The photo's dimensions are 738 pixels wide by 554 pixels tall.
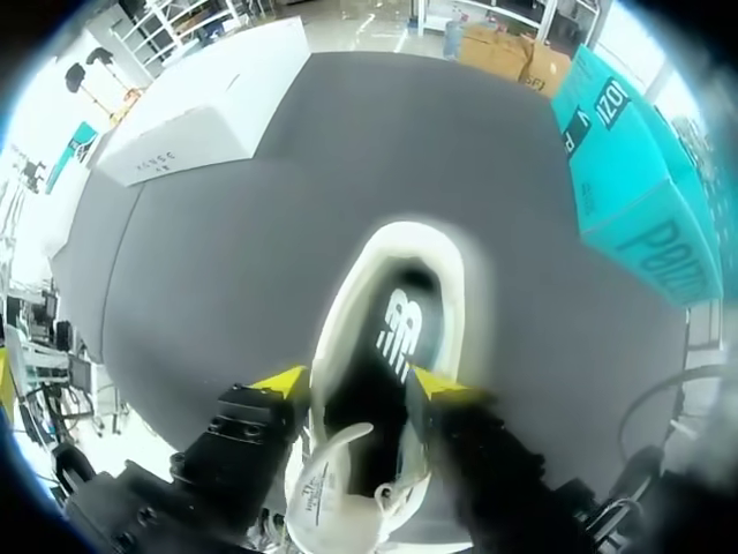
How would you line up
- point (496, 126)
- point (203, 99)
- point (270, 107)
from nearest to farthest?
point (203, 99)
point (496, 126)
point (270, 107)

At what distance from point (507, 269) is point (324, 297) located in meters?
0.17

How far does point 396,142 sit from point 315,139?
9.6 cm

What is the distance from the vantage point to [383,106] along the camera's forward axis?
0.848 ft

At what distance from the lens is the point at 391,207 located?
8.91 inches

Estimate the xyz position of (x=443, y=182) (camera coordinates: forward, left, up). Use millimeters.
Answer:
(227, -84, 98)

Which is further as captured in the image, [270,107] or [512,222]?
[270,107]

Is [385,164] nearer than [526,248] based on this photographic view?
No

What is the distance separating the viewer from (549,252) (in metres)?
0.20

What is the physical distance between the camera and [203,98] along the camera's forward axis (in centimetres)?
17.0

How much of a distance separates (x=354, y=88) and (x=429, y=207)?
224 mm

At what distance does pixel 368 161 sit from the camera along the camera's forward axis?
241mm

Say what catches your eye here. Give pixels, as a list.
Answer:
- insole (392,335)

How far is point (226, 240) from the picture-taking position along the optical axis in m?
0.24

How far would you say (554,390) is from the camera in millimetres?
171

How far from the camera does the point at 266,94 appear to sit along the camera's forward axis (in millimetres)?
243

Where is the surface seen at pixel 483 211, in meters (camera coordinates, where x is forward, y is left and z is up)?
(0.217, -0.123, 0.067)

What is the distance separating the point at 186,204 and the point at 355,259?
0.832 feet
